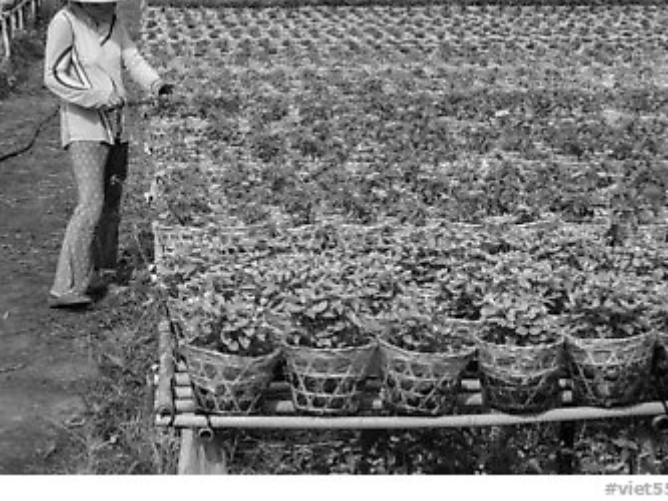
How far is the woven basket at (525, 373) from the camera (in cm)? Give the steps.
Edge pixels: (479, 372), (561, 372)
Physical span ≈ 28.4 cm
Span in pixels = 561 − 479 = 82 px
Focal length ≈ 1220 px
Distance from the camera = focal length × physical span / span in pixels = 1220 × 28.4 / 82 = 422.5 cm
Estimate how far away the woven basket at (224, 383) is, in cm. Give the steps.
Edge pixels: (181, 358), (278, 358)
Physical span ≈ 33.0 cm
Span in pixels = 278 − 181 = 97 px
Distance from the camera = focal length × physical span / span in pixels = 1220 × 33.0 / 97 = 415.1 cm
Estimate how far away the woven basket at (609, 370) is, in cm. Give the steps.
Edge pixels: (567, 366), (651, 366)
Physical span ≈ 29.3 cm
Span in pixels = 651 − 567 = 84 px
Distance from the camera = focal length × physical span / span in pixels = 1220 × 29.3 / 84 = 425.5 cm
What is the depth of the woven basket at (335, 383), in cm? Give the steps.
Edge pixels: (283, 356), (375, 356)
Physical span ≈ 31.4 cm
Span in pixels = 375 − 283 = 92 px
Distance from the camera = focal length × physical span / span in pixels = 1220 × 31.4 / 92 = 416.4 cm
